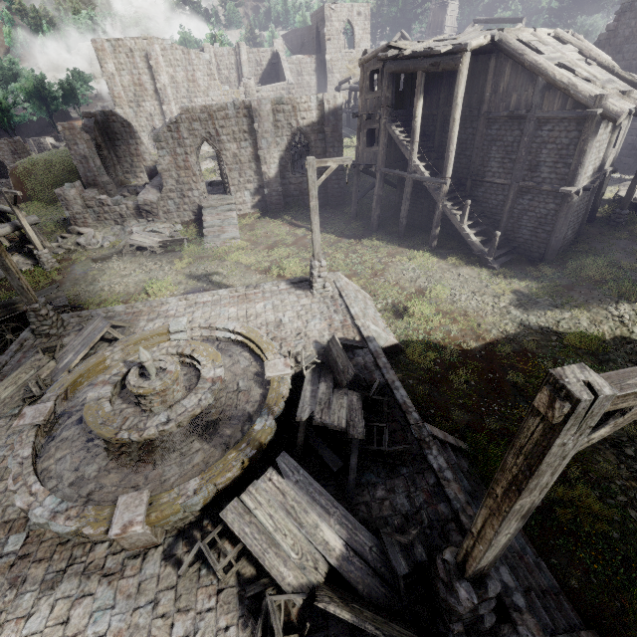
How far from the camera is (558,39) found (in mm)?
16078

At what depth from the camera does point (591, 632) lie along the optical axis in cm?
546

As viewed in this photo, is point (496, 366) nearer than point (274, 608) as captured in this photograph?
No

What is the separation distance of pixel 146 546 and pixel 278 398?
11.7ft

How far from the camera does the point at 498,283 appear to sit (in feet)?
50.3

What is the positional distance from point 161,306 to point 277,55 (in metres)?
45.3

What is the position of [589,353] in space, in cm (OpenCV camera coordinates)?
(956, 125, 1123)

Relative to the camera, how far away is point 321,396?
755cm

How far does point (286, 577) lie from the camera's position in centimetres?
498

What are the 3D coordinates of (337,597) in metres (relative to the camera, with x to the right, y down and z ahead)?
(0.29, 4.12, 4.70)

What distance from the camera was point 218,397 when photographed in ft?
26.0

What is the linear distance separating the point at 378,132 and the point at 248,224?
11.0 metres

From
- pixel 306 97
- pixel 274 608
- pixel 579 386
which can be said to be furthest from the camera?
pixel 306 97

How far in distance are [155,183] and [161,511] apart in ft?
84.3

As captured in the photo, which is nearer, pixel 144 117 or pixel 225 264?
pixel 225 264

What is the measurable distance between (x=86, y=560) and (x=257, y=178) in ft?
78.7

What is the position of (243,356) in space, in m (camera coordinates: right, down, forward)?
(-2.14, 1.09, 9.08)

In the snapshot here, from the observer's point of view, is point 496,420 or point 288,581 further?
point 496,420

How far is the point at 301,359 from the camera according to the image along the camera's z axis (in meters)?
8.59

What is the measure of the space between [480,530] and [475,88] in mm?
19607

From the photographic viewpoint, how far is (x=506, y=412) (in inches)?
371

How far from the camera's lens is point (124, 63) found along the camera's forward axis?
33.8 meters

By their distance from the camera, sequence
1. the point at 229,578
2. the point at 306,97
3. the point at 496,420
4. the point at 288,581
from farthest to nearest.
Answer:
the point at 306,97 > the point at 496,420 > the point at 229,578 > the point at 288,581
